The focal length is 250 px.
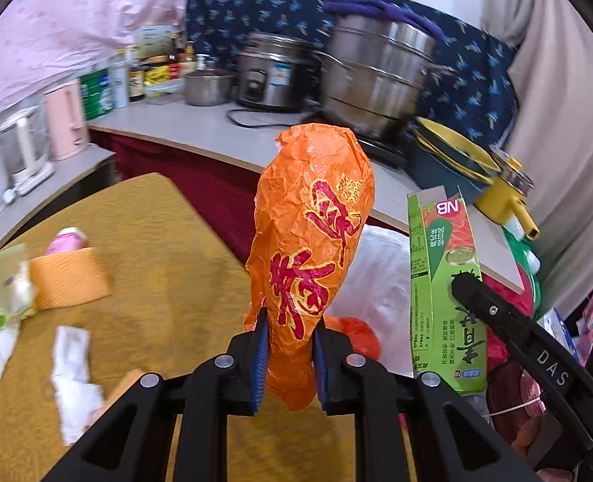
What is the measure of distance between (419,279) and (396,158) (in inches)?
17.95

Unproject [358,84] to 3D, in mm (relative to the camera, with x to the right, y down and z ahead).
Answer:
(141, -350, 465)

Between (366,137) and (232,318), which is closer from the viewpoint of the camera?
(232,318)

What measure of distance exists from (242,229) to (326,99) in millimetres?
434

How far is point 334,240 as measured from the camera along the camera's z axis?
4.11 inches

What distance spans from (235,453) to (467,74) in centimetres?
107.6

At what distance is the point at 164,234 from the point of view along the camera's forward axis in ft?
1.081

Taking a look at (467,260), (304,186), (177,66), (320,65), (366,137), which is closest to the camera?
(304,186)

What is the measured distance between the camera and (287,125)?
632 mm

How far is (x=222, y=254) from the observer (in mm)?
325

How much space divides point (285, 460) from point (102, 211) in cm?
45.0

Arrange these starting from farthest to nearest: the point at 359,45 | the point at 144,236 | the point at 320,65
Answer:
1. the point at 320,65
2. the point at 359,45
3. the point at 144,236

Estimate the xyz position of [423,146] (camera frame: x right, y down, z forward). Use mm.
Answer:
(278, -209, 465)

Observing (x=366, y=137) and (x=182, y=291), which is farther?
(x=366, y=137)

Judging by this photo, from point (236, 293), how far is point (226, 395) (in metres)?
0.227

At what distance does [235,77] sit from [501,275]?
916 millimetres

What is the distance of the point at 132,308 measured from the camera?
238 millimetres

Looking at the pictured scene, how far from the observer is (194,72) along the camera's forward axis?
636 mm

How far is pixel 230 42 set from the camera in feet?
2.679

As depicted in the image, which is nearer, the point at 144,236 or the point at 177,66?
the point at 144,236

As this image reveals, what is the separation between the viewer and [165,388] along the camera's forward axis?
0.064m

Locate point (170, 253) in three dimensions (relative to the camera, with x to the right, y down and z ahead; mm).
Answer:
(-170, 17, 307)

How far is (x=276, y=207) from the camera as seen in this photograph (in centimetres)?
10.8
